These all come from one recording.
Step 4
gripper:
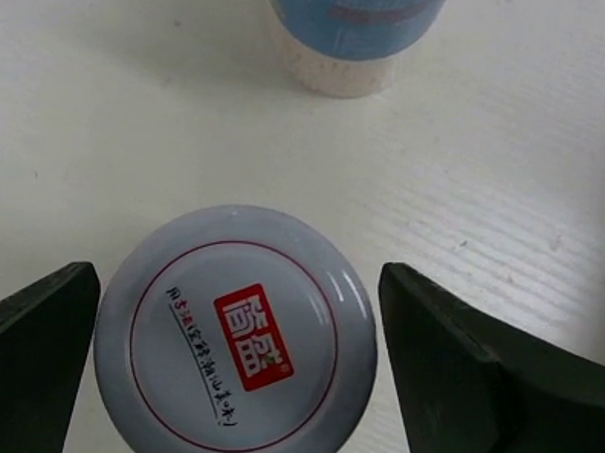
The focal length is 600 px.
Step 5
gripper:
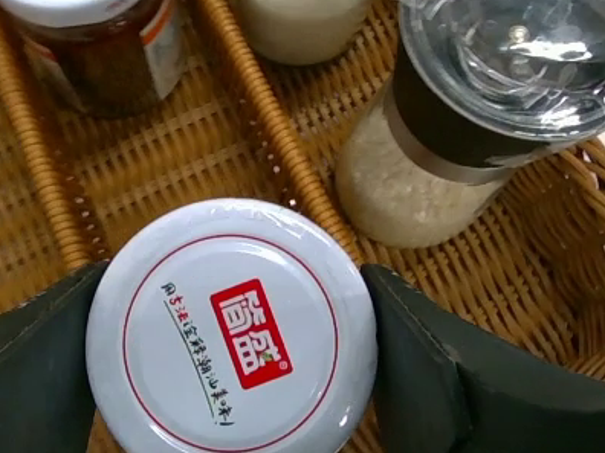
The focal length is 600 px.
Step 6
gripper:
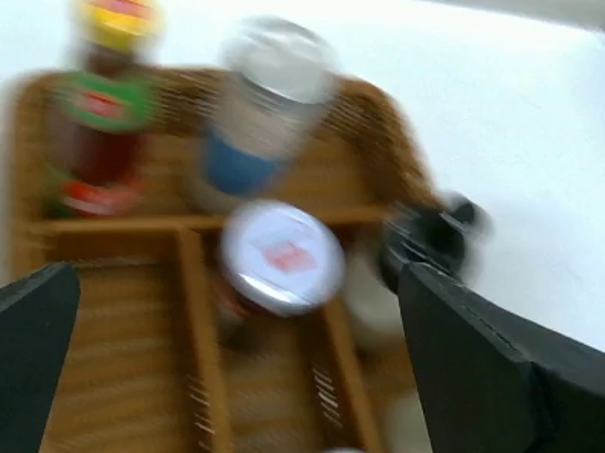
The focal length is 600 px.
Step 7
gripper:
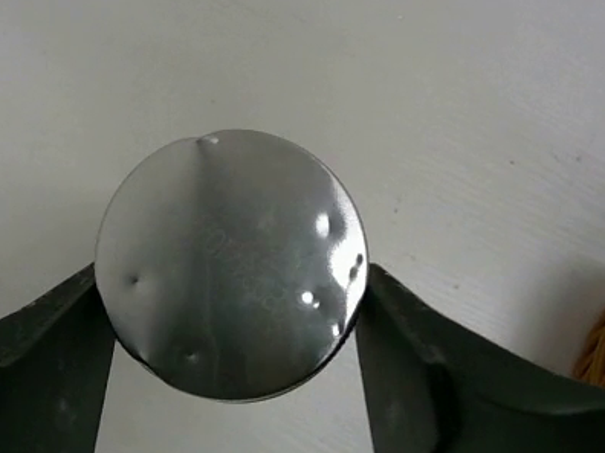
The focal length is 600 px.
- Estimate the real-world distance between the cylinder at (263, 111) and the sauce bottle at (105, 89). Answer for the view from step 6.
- ~9.0 cm
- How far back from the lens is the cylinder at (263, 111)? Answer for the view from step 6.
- ~33.1 cm
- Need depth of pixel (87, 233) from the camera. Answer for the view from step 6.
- ~34.8 cm
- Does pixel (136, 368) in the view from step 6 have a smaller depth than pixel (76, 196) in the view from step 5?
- no
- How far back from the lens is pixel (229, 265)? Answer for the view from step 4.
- ~12.5 cm
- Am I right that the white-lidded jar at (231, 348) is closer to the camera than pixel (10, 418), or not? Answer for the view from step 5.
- no
